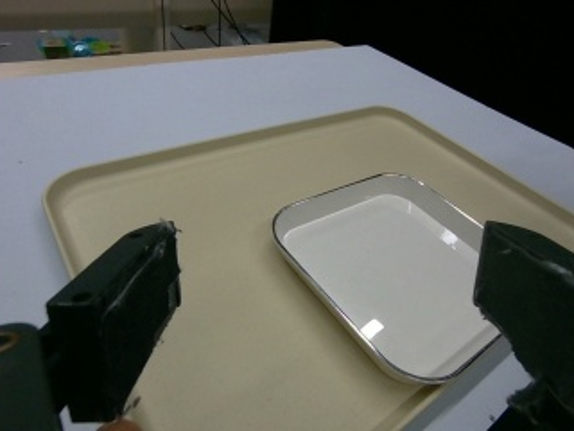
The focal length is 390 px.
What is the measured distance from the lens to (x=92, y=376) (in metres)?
0.066

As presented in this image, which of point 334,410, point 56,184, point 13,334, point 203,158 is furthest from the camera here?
point 203,158

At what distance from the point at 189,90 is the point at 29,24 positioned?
2.760 feet

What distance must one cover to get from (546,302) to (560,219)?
0.354 m

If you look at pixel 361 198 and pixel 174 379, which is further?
pixel 361 198

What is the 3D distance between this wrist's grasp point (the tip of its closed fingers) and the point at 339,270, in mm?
180

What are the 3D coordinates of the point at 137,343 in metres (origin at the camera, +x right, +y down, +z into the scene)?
(-0.029, 0.025, 0.076)

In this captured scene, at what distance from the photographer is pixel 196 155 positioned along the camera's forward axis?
1.220 feet

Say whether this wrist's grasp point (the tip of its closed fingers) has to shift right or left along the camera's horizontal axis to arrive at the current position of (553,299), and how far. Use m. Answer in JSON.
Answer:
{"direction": "right", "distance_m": 0.037}

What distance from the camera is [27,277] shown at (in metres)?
0.253

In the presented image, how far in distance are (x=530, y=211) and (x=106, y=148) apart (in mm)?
411

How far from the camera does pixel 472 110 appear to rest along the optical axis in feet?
1.794

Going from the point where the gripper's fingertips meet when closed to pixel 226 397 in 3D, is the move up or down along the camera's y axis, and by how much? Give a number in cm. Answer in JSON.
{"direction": "down", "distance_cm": 9.0}

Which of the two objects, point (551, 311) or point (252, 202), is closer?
point (551, 311)

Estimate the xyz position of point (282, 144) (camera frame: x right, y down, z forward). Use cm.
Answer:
(-0.5, -7.5, 41.2)

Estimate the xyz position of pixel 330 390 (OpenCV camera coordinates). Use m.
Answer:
(0.025, 0.098, 0.217)

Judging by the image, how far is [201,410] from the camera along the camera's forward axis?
0.202 m

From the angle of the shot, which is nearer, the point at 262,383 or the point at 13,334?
the point at 13,334

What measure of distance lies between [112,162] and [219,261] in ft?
0.446

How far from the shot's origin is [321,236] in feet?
1.032

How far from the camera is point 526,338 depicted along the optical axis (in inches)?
3.07

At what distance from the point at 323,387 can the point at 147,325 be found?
16.4 centimetres

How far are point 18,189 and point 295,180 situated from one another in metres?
0.229

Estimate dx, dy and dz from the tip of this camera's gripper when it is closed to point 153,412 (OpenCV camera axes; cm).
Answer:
(-8.1, 9.2, 8.5)

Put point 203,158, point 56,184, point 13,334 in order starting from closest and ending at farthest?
point 13,334, point 56,184, point 203,158

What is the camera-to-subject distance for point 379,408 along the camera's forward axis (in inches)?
8.37

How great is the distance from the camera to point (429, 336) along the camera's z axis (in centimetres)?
25.2
